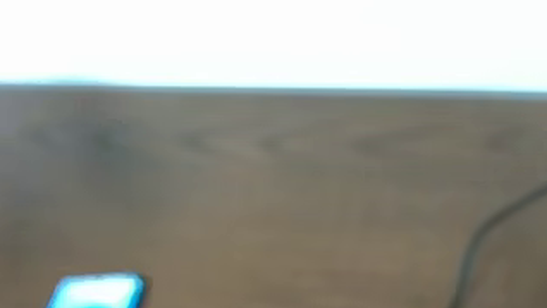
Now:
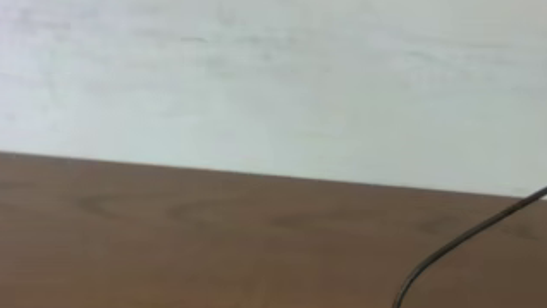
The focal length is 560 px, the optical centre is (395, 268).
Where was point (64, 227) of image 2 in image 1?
[180, 172]
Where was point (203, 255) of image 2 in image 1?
[300, 194]
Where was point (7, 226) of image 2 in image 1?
[135, 174]
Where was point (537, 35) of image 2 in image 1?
out of view
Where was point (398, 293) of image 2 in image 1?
[469, 227]
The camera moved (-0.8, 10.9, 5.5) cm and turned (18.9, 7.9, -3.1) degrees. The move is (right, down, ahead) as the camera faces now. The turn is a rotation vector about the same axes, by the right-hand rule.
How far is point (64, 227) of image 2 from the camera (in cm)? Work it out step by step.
Same point in image 1: (180, 172)
Lens distortion: small
Corrected for the turn = (180, 172) rotated by (-18.9, -7.9, 3.1) degrees = (88, 344)
Shift in y = 344 - 227 = 117 px
Pixels from centre = 344 - 268 = 76 px
Depth = (focal length × move down - pixels from centre × move ahead) / shift = (560 × 10.9 - 76 × 5.5) / 117 = (6104 - 418) / 117 = 5686 / 117 = 48.6 cm
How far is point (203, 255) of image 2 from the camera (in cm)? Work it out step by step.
Same point in image 1: (300, 194)
Lens distortion: small
Corrected for the turn = (300, 194) rotated by (-18.9, -7.9, 3.1) degrees = (215, 374)
Shift in y = 374 - 255 = 119 px
Pixels from centre = 374 - 268 = 106 px
Depth = (focal length × move down - pixels from centre × move ahead) / shift = (560 × 10.9 - 106 × 5.5) / 119 = (6104 - 583) / 119 = 5521 / 119 = 46.4 cm
